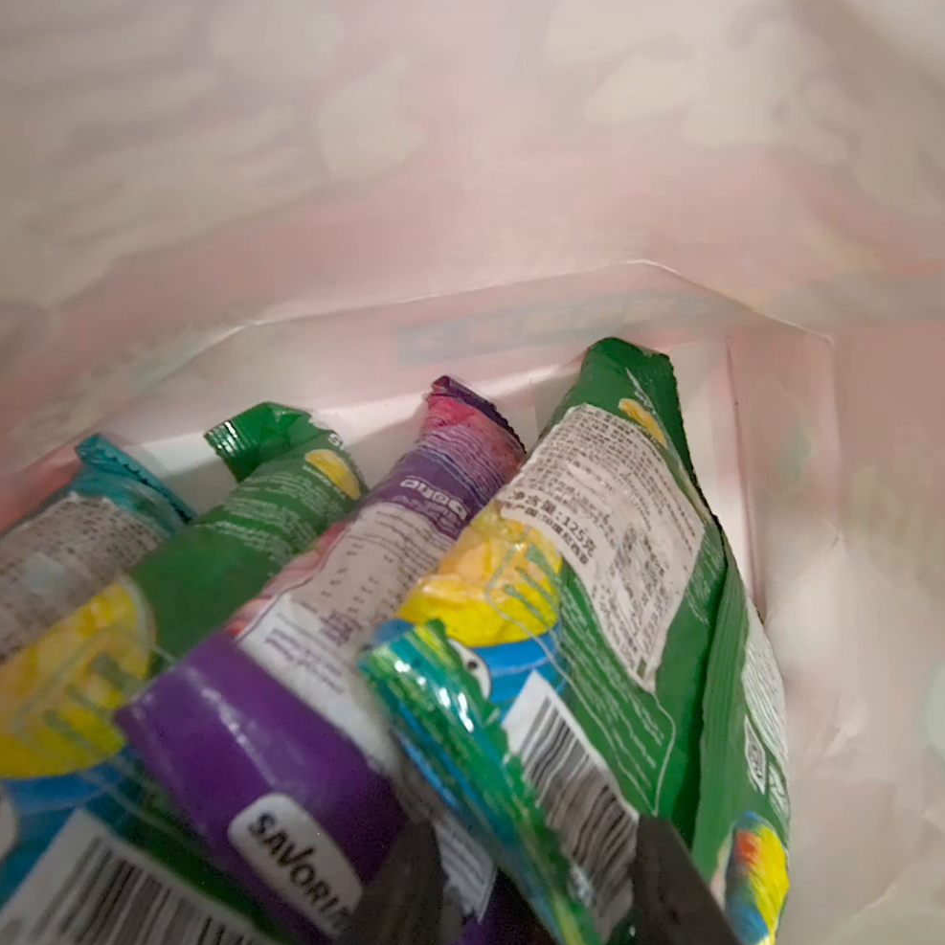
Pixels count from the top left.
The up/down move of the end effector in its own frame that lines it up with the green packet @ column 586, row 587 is 2.0 centimeters up.
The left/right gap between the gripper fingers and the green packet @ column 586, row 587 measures 1.0 centimeters to the right.
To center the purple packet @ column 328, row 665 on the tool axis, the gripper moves 3.1 centimeters to the left and 2.1 centimeters up.
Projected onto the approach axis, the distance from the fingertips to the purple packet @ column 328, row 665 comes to 1.7 centimeters.
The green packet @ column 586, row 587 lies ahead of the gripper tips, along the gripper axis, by 3.8 centimeters.
